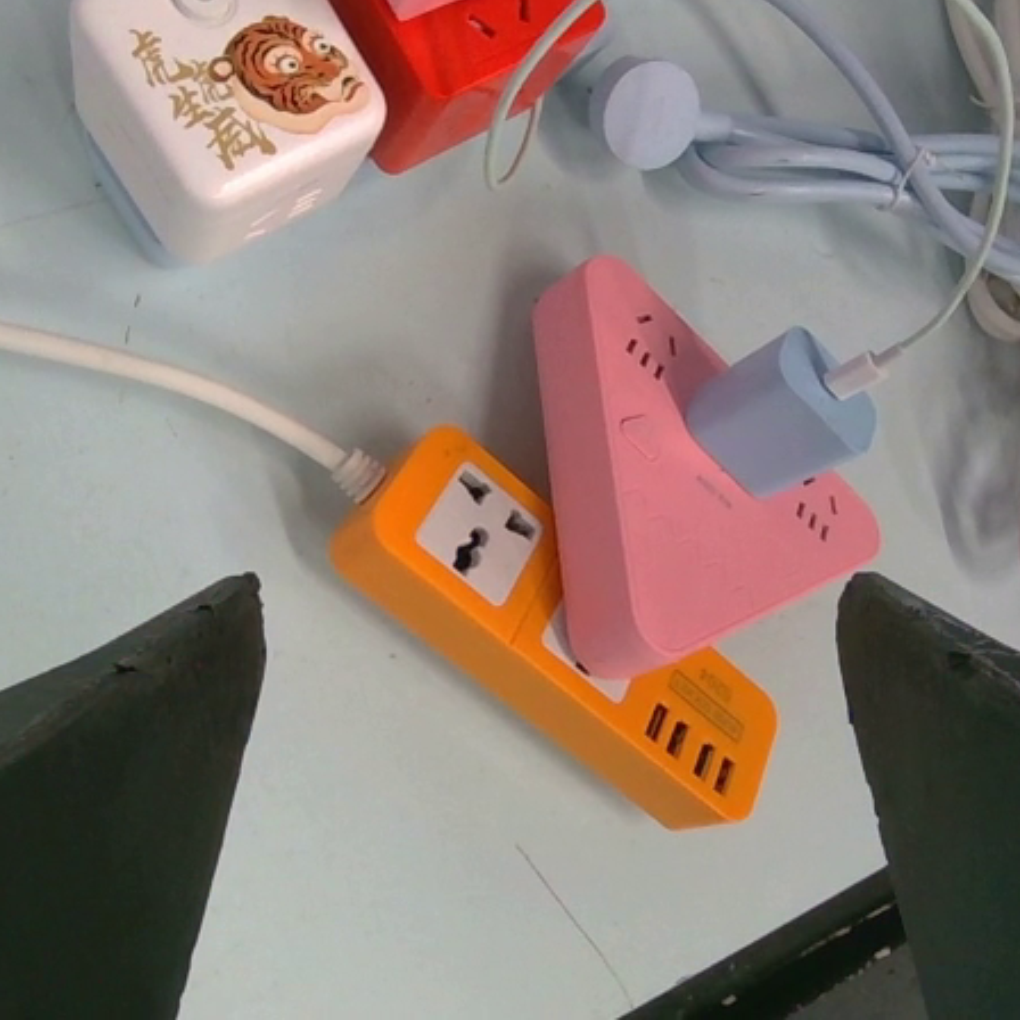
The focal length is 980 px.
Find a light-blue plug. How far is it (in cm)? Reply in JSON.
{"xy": [770, 422], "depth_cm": 29.9}
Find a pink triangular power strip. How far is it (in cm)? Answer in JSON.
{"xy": [691, 554], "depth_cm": 29.9}
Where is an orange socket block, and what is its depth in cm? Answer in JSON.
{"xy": [456, 570], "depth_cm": 28.6}
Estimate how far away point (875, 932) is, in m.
0.39
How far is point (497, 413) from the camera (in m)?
0.34
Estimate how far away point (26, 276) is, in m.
0.28
